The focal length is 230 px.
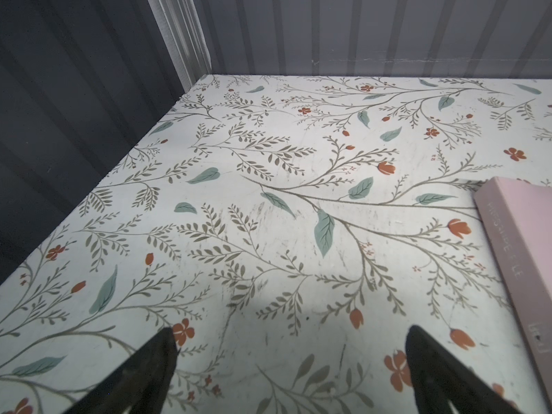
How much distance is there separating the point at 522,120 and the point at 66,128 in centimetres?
48.0

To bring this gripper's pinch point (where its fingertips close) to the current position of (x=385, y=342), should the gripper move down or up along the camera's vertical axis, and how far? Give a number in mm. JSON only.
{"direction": "down", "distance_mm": 21}

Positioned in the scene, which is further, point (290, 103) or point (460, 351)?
point (290, 103)

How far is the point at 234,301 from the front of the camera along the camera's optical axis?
0.15 metres

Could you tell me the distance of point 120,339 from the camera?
152 mm

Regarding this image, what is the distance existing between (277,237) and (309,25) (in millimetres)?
322

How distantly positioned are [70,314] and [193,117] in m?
0.23

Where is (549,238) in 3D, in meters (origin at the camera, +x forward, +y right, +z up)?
(0.129, 0.165, -0.017)

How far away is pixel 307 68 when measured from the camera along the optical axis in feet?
1.27

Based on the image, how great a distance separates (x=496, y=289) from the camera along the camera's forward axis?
136mm

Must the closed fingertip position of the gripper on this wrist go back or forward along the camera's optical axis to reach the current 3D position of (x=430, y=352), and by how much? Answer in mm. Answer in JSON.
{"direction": "back", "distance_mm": 19}

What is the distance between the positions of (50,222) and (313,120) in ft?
0.99

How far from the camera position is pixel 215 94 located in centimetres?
34.3

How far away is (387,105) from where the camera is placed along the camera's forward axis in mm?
272

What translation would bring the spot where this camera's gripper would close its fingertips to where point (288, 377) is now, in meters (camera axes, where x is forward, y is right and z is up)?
(0.032, 0.002, -0.035)

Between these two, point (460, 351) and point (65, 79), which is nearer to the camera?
point (460, 351)

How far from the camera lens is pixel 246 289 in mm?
159

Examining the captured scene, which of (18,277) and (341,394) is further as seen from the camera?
(18,277)

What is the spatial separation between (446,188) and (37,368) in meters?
0.31

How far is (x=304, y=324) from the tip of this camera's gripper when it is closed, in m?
0.05

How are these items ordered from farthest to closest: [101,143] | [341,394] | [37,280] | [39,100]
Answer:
[101,143] > [39,100] > [37,280] > [341,394]

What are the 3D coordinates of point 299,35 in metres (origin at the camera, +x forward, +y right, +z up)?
(0.356, 0.037, 0.246)

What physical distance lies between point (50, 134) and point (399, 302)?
0.35m

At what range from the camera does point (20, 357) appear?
0.15 meters

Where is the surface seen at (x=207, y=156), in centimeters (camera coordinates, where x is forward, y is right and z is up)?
(25.6, -7.2, 5.1)

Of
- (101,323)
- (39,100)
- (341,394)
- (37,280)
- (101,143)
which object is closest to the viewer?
(341,394)

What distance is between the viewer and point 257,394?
123 millimetres
